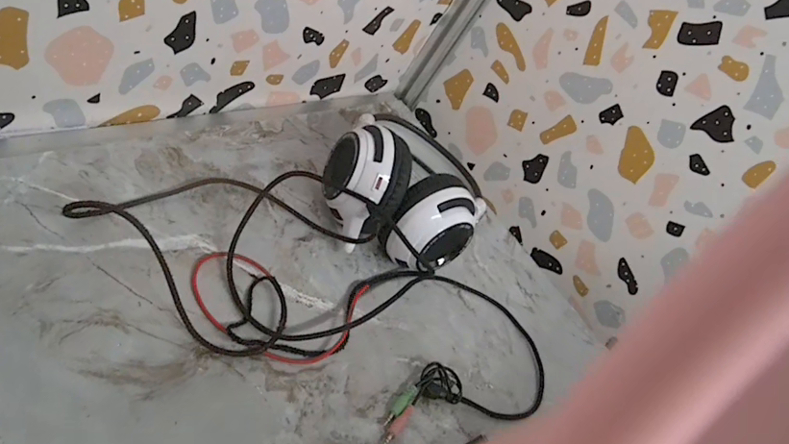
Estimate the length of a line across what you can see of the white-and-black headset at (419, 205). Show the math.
True span: about 15.6 cm
Opposite edges: (333, 149), (471, 239)
Span in the image = sqrt((471 - 333)^2 + (239 - 149)^2) = 165 px
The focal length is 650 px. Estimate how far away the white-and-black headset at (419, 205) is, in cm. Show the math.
Depth = focal length * true span / span in the image = 650 * 15.6 / 165 = 61.5 cm
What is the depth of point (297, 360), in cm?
51.9
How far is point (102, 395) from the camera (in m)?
0.42
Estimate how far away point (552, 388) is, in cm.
66.1
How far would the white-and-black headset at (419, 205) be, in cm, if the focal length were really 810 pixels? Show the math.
Depth = focal length * true span / span in the image = 810 * 15.6 / 165 = 76.6 cm
